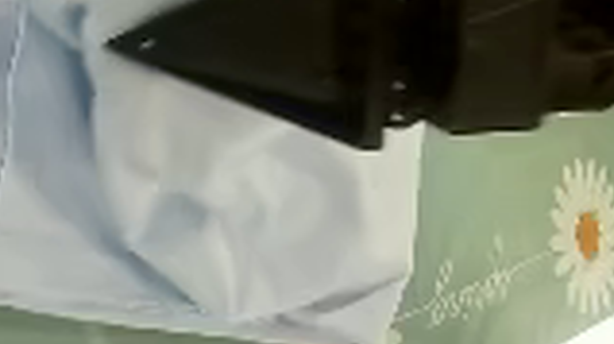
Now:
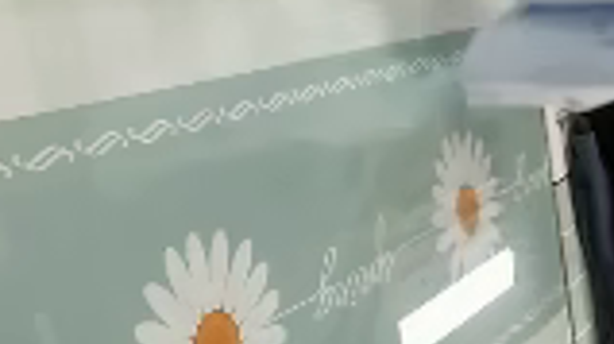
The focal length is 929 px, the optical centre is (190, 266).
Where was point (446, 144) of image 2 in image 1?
[567, 172]
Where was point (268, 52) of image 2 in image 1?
hidden
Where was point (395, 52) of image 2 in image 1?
hidden
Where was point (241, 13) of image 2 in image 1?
hidden
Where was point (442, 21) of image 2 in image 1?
hidden
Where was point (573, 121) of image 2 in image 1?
out of view
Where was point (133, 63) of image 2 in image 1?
hidden
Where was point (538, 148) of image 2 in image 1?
out of view
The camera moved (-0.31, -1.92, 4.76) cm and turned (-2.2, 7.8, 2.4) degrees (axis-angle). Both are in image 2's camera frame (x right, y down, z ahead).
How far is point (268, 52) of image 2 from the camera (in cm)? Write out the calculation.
In image 1: hidden, so can't triangulate
Depth ≈ 49.6 cm
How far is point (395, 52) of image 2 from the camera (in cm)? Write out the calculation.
In image 1: hidden, so can't triangulate
Depth ≈ 60.1 cm
